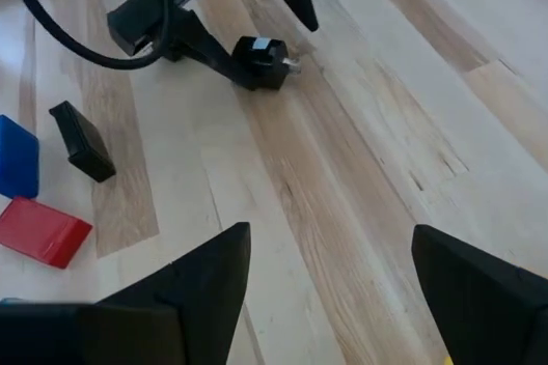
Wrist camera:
Q1. Please report the distance between the lens and the red block. Report lengths in millimetres. Answer in JSON.
A1. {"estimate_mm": 235}

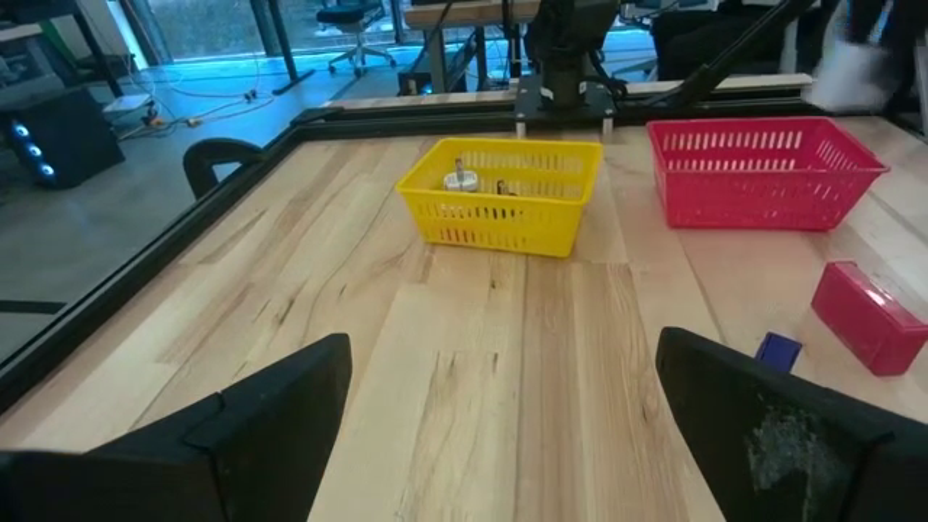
Q2. Please report the distance between the lens and the red basket located at (764, 173). Report lengths in millimetres. Answer in JSON.
A2. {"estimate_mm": 342}

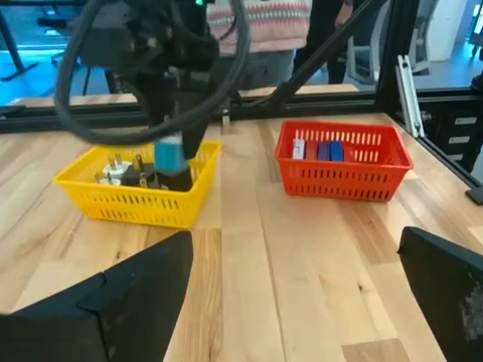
Q3. Please report the distance between the lens and the red basket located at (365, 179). Report lengths in millimetres. Answer in JSON.
A3. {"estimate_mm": 370}

